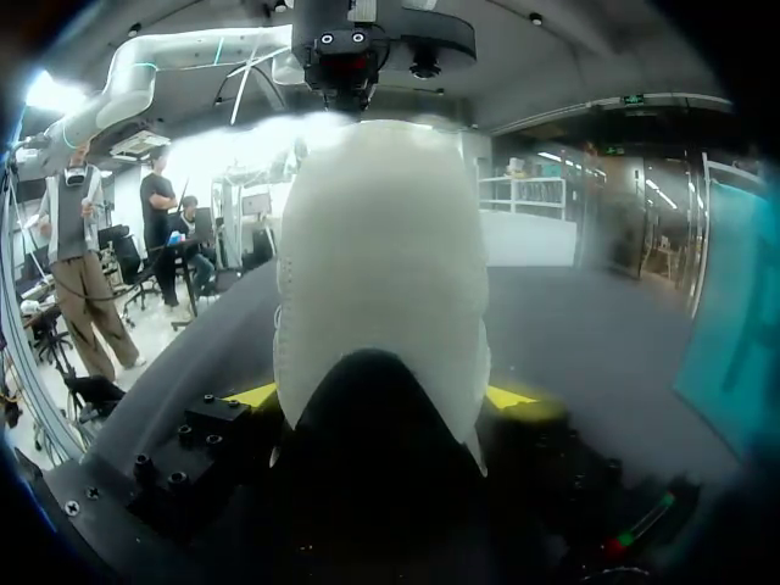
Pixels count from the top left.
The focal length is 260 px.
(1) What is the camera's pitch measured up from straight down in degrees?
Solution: 71°
